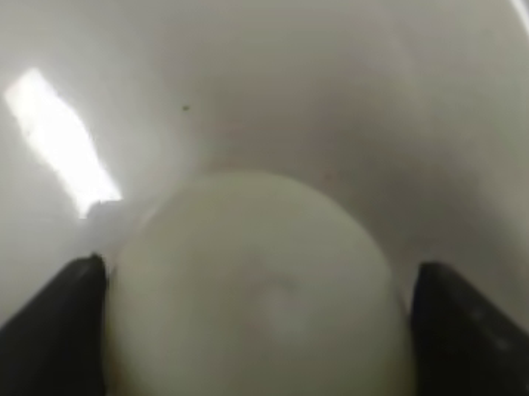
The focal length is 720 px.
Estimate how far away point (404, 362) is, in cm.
10.5
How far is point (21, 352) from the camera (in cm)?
8.9
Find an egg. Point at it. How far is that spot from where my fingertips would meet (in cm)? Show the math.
Where the fingertips would meet: at (256, 315), depth ≈ 12.0 cm
Egg: at (260, 350), depth ≈ 9.5 cm
Ahead = object depth - fingertip depth = 9.5 - 12.0 = -2.5 cm
Right of the fingertips ≈ 0.0 cm
Down from the fingertips ≈ -0.2 cm
Distance = √(ahead² + right² + down²) = √((-2.5)² + 0.0² + (-0.2)²) = 2.5 cm
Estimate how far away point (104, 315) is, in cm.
11.0
